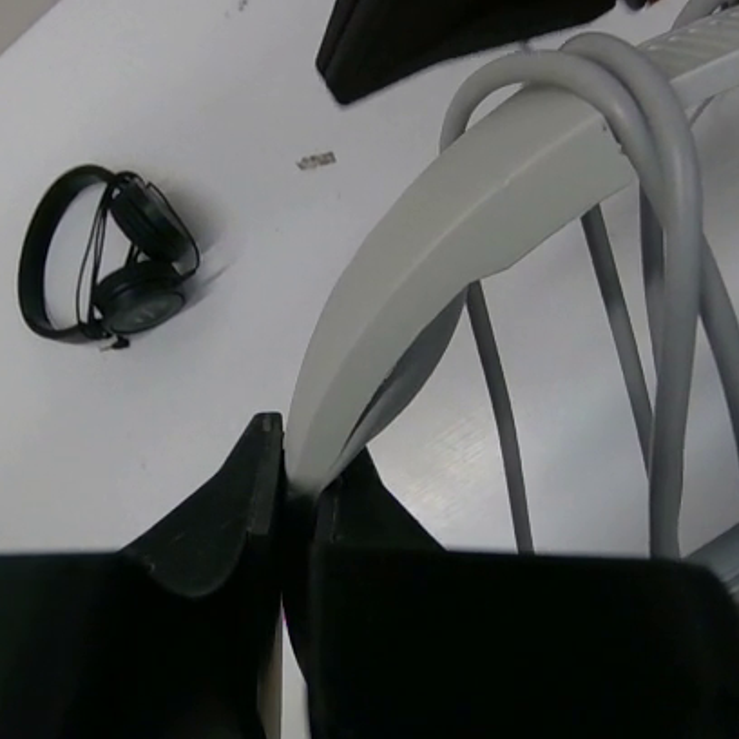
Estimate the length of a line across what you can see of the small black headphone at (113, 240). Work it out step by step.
Physical size ≈ 13.4 cm
Opposite edges: (94, 340), (127, 173)
Apparent size = sqrt((127 - 94)^2 + (340 - 173)^2) = 170 px
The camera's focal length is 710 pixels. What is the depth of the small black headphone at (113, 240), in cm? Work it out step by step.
Distance = focal length * physical size / apparent size = 710 * 13.4 / 170 = 56.0 cm
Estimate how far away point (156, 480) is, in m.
0.567
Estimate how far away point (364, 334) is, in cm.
9.1
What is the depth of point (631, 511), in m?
0.461
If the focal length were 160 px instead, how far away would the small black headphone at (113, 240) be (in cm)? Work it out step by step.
Distance = focal length * physical size / apparent size = 160 * 13.4 / 170 = 12.6 cm
